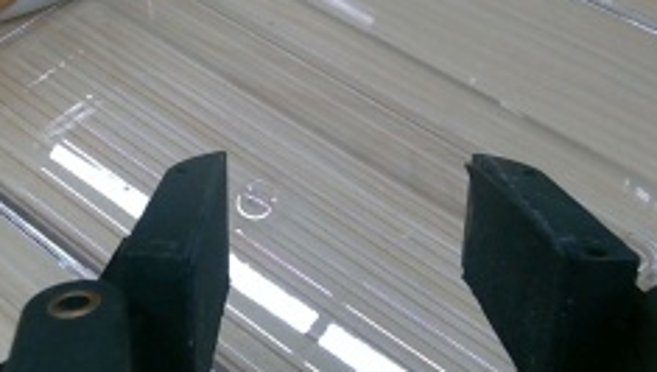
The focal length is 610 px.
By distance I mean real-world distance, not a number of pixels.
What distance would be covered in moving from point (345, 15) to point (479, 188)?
204mm

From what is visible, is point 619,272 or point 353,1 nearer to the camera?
point 619,272

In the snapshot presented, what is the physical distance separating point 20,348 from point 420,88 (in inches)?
8.73

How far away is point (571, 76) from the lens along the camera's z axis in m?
0.282

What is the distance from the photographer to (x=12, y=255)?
0.186m

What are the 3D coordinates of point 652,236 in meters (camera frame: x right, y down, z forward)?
(0.120, 0.018, 0.233)

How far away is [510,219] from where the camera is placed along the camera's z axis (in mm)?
87

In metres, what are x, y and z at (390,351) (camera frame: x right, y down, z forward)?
(0.018, 0.050, 0.188)

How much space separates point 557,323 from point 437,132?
17.7cm

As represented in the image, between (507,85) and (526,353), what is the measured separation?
206 mm

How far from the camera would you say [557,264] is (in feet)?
0.244

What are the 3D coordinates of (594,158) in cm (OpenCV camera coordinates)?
(10.8, -1.2, 25.3)

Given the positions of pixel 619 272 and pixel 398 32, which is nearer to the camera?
pixel 619 272

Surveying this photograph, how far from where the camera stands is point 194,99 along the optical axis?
0.237 meters

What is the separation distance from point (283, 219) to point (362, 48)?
99 mm

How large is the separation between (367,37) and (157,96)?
10.0 cm

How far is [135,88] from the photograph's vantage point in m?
0.236

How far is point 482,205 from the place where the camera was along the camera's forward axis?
0.317 ft

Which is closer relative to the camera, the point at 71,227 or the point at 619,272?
the point at 619,272

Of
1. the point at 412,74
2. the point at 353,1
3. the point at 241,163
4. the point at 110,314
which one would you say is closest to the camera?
the point at 110,314

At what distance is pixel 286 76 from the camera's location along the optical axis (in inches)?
9.94

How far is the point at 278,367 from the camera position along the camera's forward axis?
0.179m

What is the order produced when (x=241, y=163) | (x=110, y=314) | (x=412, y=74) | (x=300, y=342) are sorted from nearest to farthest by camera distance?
(x=110, y=314)
(x=300, y=342)
(x=241, y=163)
(x=412, y=74)
